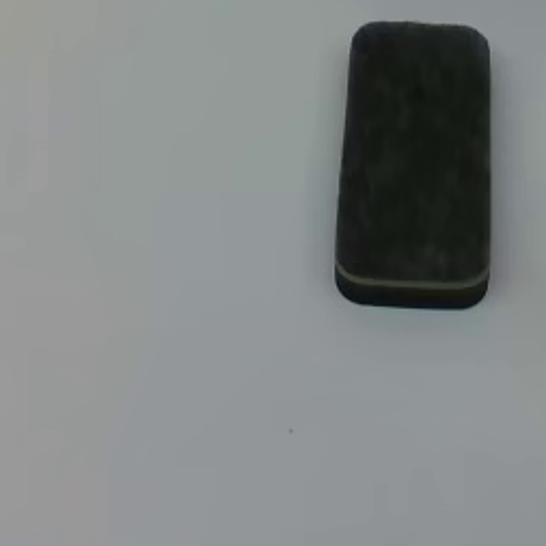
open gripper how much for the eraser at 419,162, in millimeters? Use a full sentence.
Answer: The eraser at 419,162 is roughly 43 millimeters across.
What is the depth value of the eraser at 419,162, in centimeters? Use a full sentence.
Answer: The range from the camera to the eraser at 419,162 is 37.8 centimeters.
